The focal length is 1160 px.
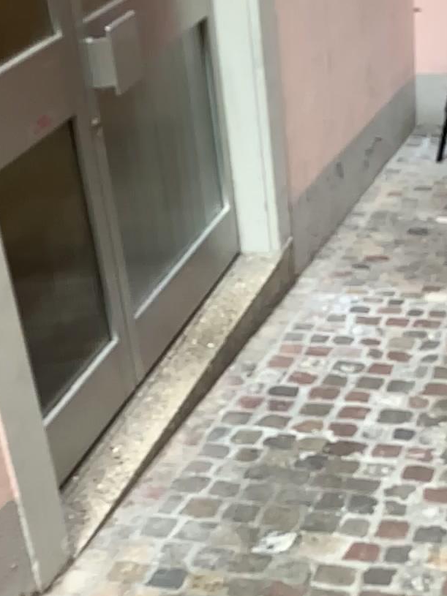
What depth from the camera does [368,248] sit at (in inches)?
193

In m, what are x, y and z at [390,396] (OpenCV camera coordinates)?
(0.53, 0.31, 3.62)

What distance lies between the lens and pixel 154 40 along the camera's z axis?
3562mm

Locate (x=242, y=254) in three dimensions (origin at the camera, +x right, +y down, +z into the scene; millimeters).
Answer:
(71, -161, 4340)

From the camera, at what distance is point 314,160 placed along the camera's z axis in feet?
16.1

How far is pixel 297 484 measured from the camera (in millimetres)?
3152

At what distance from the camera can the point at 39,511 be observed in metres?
2.68

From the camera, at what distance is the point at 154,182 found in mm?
3786

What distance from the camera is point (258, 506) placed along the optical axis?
120 inches

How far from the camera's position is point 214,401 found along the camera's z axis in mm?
3670

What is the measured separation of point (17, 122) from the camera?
9.07 ft
